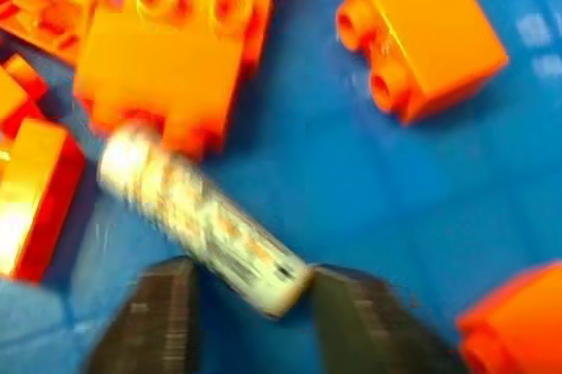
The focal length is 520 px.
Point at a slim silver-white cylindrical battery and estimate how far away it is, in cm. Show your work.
Location: (155, 179)
Edges: (108, 142), (300, 295)
Apparent size = sqrt((300 - 108)^2 + (295 - 142)^2) = 246 px
Physical size ≈ 4.9 cm
Distance = focal length * physical size / apparent size = 520 * 4.9 / 246 = 10.4 cm
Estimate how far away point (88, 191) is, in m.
0.11
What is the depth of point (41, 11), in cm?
10.8
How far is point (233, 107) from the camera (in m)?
0.11
